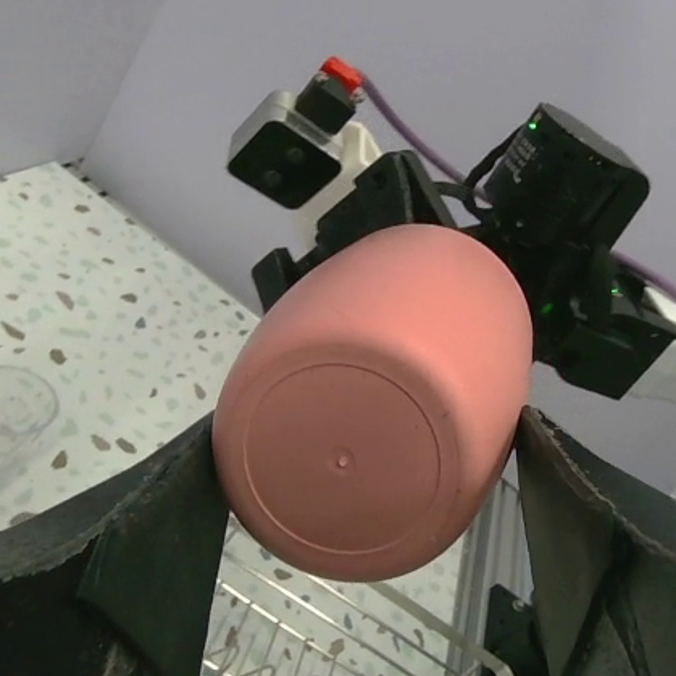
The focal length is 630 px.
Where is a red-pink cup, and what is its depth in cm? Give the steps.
Location: (375, 396)
Edges: (258, 327), (499, 473)
Size in pixels = √((499 - 258)² + (473 - 327)²) = 282 px
True size ≈ 5.4 cm
Distance from the camera = focal length · true size / size in pixels = 630 · 5.4 / 282 = 12.1 cm
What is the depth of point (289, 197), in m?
0.301
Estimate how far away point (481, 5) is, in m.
0.684
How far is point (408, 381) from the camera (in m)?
0.111
